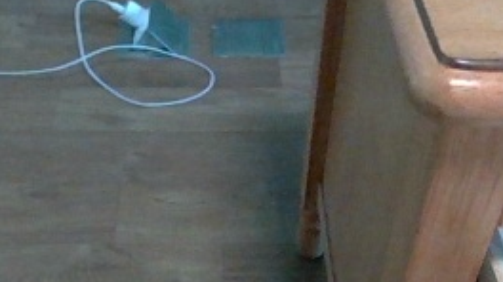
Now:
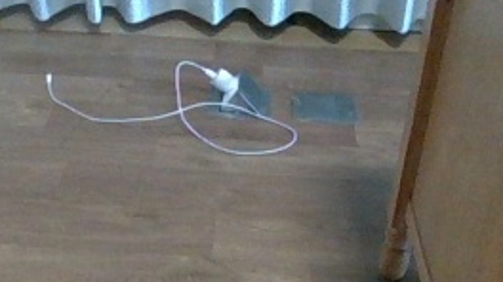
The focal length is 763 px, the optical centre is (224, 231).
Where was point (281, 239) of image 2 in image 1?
[192, 213]
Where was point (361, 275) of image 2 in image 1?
[277, 254]
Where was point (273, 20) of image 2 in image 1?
out of view
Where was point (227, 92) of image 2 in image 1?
[138, 28]
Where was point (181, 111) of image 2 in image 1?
[85, 58]
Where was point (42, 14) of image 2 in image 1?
out of view
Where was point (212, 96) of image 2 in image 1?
[122, 33]
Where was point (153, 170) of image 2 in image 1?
[53, 135]
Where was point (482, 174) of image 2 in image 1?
[368, 221]
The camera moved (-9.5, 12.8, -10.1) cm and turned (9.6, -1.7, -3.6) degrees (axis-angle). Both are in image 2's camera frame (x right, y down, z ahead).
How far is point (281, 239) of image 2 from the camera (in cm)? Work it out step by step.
In image 1: (192, 213)
Lens distortion: small
With the camera's turn undone = (192, 213) rotated by (-9.6, 1.7, 3.6) degrees = (212, 340)
Shift in y = 340 − 239 = 101 px
Pixels from centre = 340 − 231 = 109 px
Depth = (focal length × move down − pixels from centre × move ahead) / shift = (763 × 12.8 − 109 × (-10.1)) / 101 = (9766.4 − (-1100.9)) / 101 = 10867.3 / 101 = 107.6 cm
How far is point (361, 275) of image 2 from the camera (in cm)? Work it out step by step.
In image 1: (277, 254)
Lens distortion: small
With the camera's turn undone = (277, 254) rotated by (-9.6, 1.7, 3.6) degrees = (295, 388)
Shift in y = 388 − 275 = 113 px
Pixels from centre = 388 − 231 = 157 px
Depth = (focal length × move down − pixels from centre × move ahead) / shift = (763 × 12.8 − 157 × (-10.1)) / 113 = (9766.4 − (-1585.7)) / 113 = 11352.1 / 113 = 100.5 cm
